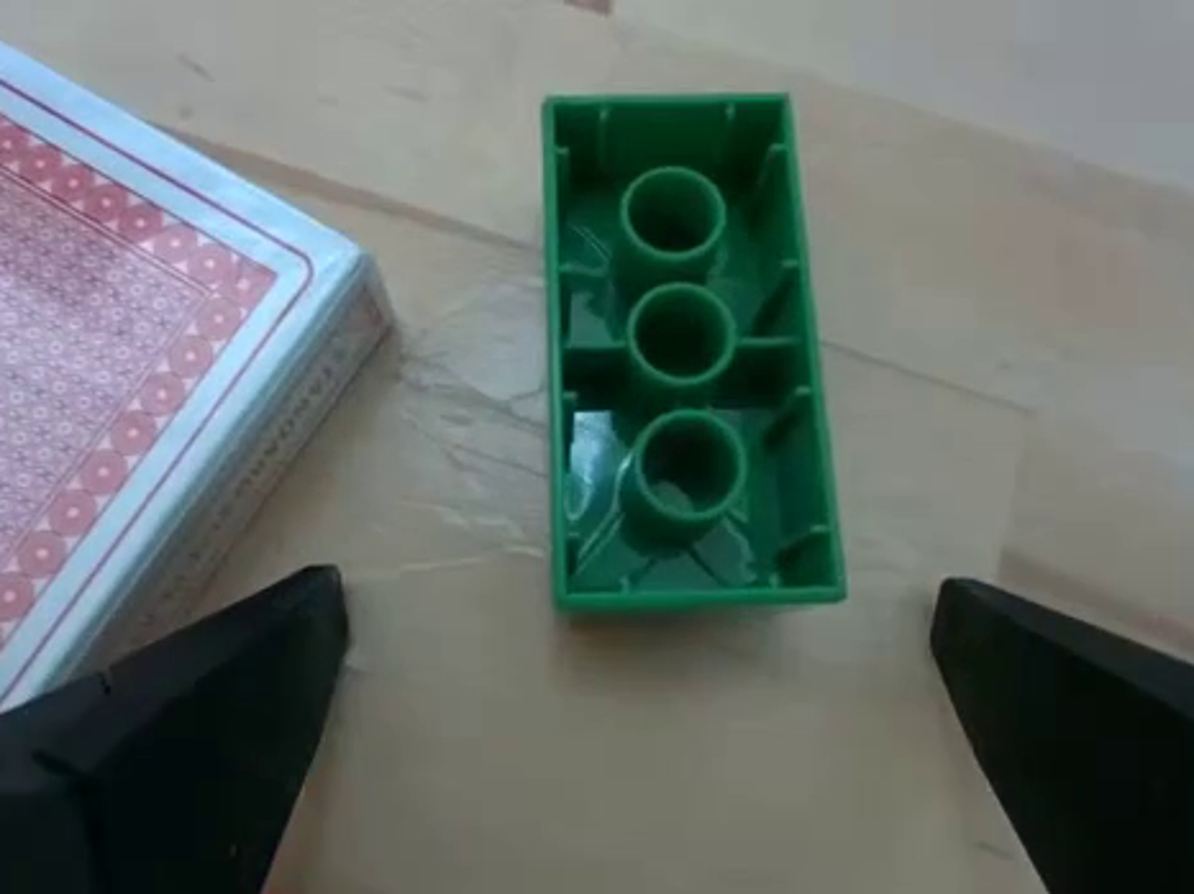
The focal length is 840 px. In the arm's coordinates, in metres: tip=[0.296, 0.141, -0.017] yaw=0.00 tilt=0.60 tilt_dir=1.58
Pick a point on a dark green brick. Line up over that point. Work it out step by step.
Dark green brick: at (693, 462)
Where the gripper would land: (645, 605)
Error right in the image ≈ 0.006 m
Error up in the image ≈ 0.017 m
Image right, in the arm's axes = (cos(yaw), sin(yaw)) = (cos(0.00), sin(0.00)) = (1.000, 0.000)
Image up, in the arm's axes = (-sin(yaw), cos(yaw)) = (0.000, 1.000)
Move = error right × image right + error up × image up = 0.006 × (1.000, 0.000) + 0.017 × (0.000, 1.000) = (0.006, 0.017) m
Target = tip + move = (0.296, 0.141) + (0.006, 0.017) = (0.302, 0.158) m
Distance to move = √(0.006² + 0.017²) = 0.018 m
Lined up to begin with (within 0.02 m)? 0.018 < 0.02, so yes
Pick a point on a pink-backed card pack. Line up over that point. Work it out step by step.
Pink-backed card pack: at (29, 462)
Where the gripper would land: (645, 605)
Error right in the image ≈ -0.069 m
Error up in the image ≈ 0.014 m
Image right, in the arm's axes = (cos(yaw), sin(yaw)) = (cos(0.00), sin(0.00)) = (1.000, 0.000)
Image up, in the arm's axes = (-sin(yaw), cos(yaw)) = (0.000, 1.000)
Move = error right × image right + error up × image up = -0.069 × (1.000, 0.000) + 0.014 × (0.000, 1.000) = (-0.069, 0.014) m
Target = tip + move = (0.296, 0.141) + (-0.069, 0.014) = (0.227, 0.155) m
Distance to move = √((-0.069)² + 0.014²) = 0.070 m
Lined up to begin with (within 0.02 m)? 0.070 ≥ 0.02, so no
